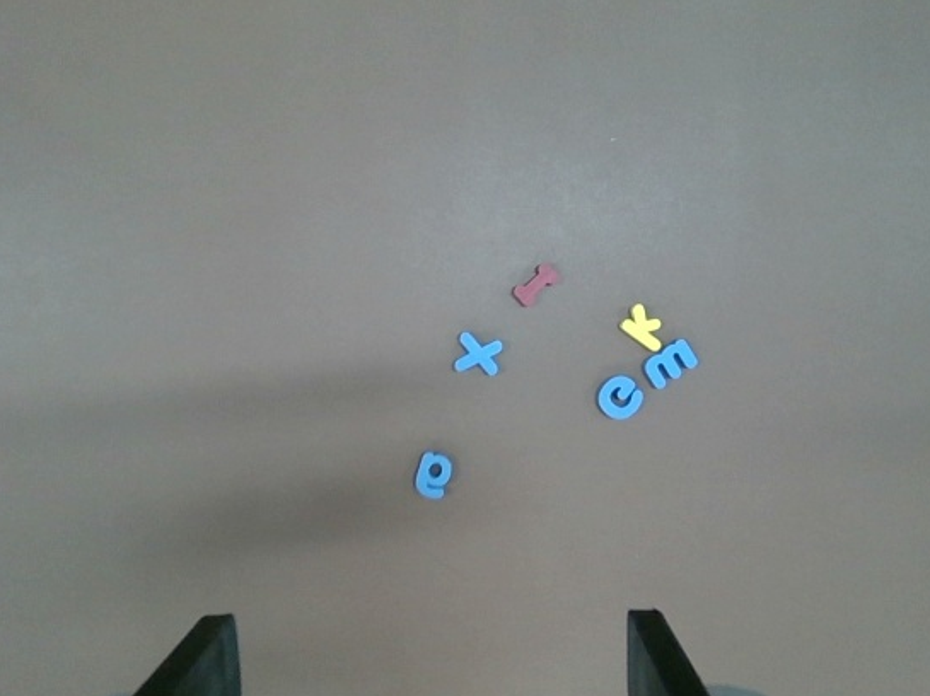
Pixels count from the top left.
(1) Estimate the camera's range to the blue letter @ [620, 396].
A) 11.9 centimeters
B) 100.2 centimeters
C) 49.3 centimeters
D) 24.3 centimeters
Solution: C)
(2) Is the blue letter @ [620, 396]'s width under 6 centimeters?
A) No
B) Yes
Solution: B)
